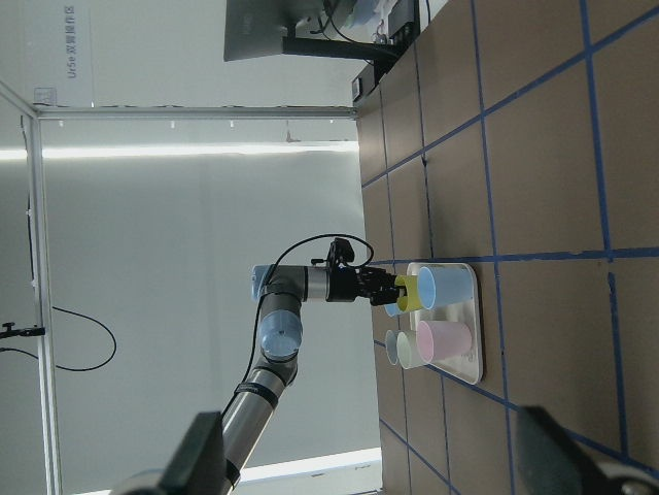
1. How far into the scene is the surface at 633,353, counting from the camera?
The depth is 20.9 in.
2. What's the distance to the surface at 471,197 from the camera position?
It's about 33.6 in away.
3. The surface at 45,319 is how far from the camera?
51.3 in or so.
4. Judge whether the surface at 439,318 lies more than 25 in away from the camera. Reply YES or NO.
YES
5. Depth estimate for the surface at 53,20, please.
It's about 99.5 in away.
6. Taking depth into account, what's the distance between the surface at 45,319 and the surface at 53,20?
~78.3 in
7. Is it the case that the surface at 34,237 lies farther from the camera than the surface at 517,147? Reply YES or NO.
YES
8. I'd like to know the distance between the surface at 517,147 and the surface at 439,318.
Looks like 16.6 in.
